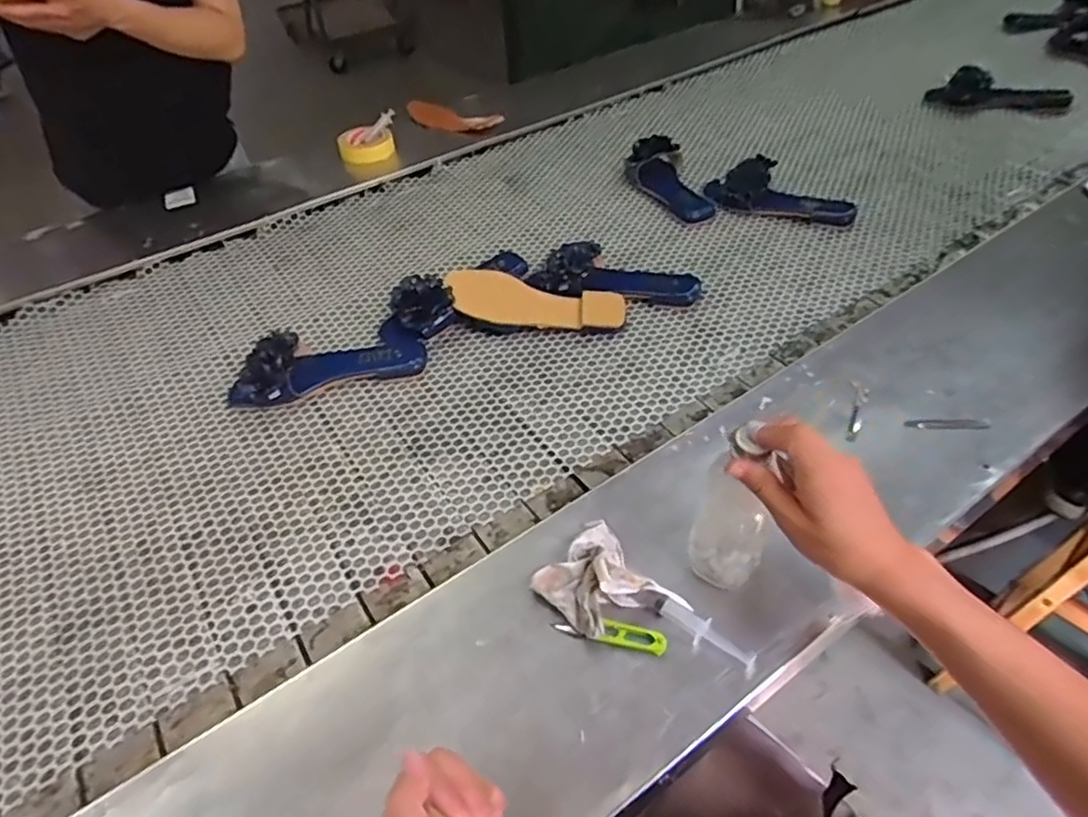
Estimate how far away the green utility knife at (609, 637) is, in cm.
57.7
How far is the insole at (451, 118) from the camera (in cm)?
140.1
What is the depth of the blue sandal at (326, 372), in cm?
87.0
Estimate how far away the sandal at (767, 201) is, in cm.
110.9
